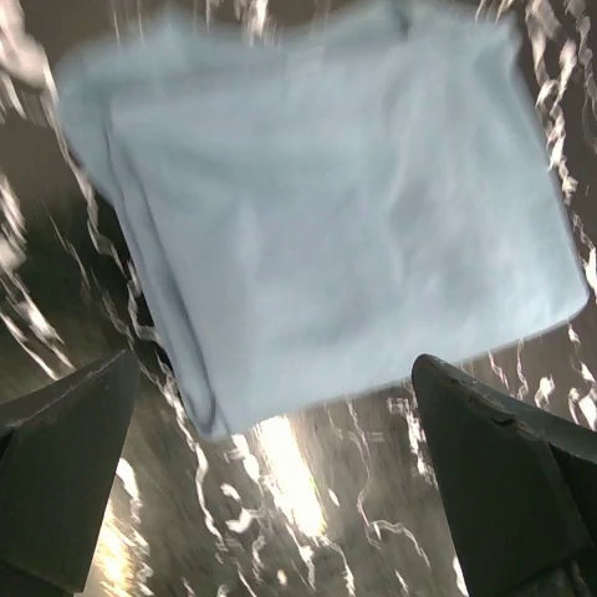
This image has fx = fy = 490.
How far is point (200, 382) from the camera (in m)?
0.250
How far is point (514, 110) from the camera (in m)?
0.298
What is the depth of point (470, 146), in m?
0.290
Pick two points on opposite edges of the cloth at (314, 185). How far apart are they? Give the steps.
True size ≈ 25.8 cm
Opposite edges: (128, 245), (534, 115)
Size in the image = √((534 − 128)² + (245 − 115)²) = 426 px
